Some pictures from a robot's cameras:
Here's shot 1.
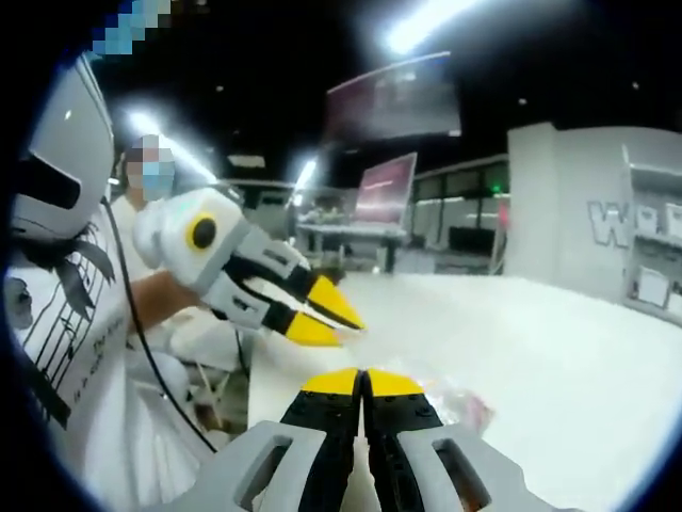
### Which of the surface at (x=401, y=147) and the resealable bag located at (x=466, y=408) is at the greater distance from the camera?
surface at (x=401, y=147)

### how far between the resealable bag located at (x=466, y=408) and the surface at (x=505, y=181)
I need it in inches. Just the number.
148.7

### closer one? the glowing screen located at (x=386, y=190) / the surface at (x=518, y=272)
glowing screen located at (x=386, y=190)

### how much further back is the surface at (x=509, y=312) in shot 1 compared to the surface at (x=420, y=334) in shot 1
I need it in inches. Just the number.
4.5

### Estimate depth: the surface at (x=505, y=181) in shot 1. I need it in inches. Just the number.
110.5

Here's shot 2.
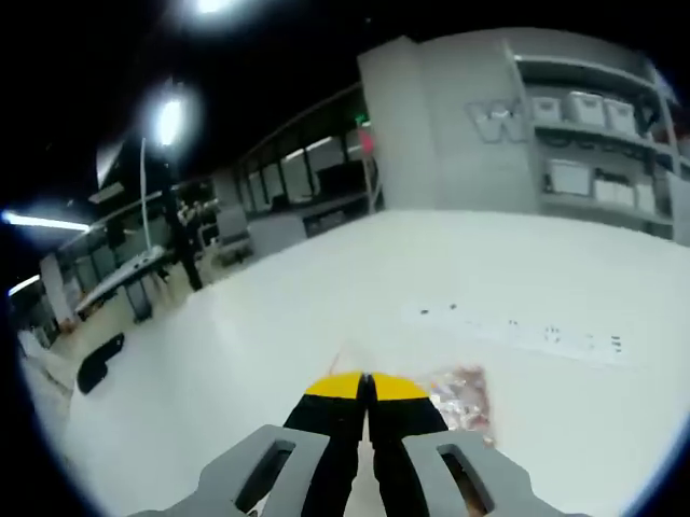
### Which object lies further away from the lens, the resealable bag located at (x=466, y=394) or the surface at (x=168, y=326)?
surface at (x=168, y=326)

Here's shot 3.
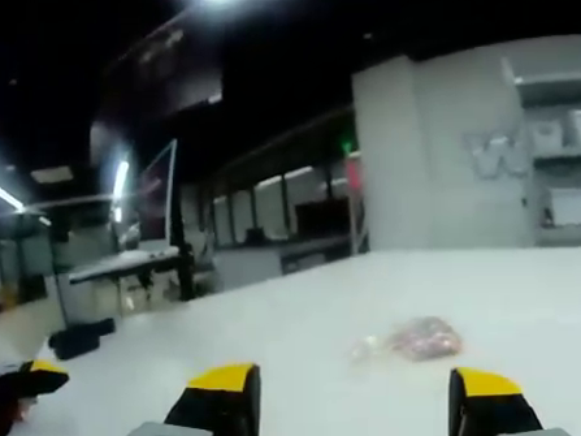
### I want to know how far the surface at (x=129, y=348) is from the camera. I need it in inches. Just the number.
14.2

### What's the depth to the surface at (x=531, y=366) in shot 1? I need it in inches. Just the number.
7.1

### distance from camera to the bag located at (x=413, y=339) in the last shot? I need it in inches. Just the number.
10.1

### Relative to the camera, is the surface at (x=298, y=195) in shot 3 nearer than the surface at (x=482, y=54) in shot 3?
No

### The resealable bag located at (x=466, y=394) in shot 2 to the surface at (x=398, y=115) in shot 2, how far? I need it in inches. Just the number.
102.3

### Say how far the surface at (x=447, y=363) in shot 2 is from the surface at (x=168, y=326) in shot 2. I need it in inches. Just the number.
18.4

